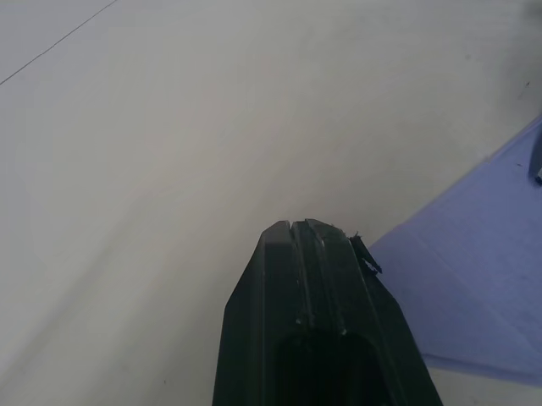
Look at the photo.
1. What is the distance between the camera and point (436, 286) (centimeters)? Digits only.
9.9
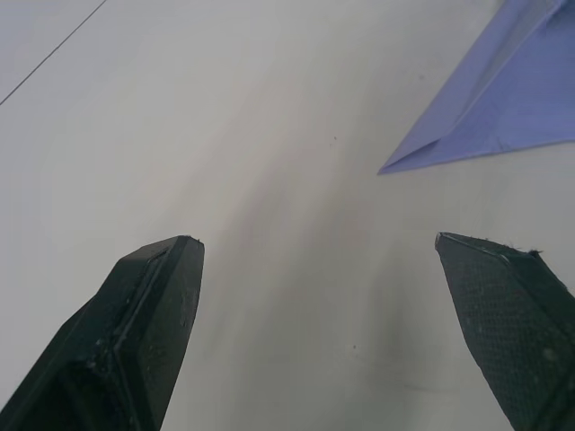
2. What is the distance between the camera and point (373, 291) (centimeters)? Digits only.
15.0
